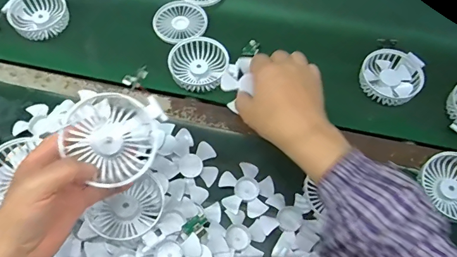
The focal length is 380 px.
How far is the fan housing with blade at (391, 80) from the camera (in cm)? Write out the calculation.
Endpoints: (358, 77), (425, 77)
Actual span: about 10.2 cm
Span in the image = 425 - 358 = 67 px
Depth = focal length * actual span / span in the image = 380 * 10.2 / 67 = 57.9 cm
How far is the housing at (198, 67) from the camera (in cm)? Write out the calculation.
Endpoints: (167, 62), (229, 62)
Actual span: about 9.6 cm
Span in the image = 229 - 167 = 62 px
Depth = focal length * actual span / span in the image = 380 * 9.6 / 62 = 58.8 cm
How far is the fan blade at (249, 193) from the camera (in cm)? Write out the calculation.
Endpoints: (218, 185), (274, 185)
Actual span: about 7.2 cm
Span in the image = 274 - 218 = 56 px
Depth = focal length * actual span / span in the image = 380 * 7.2 / 56 = 48.9 cm
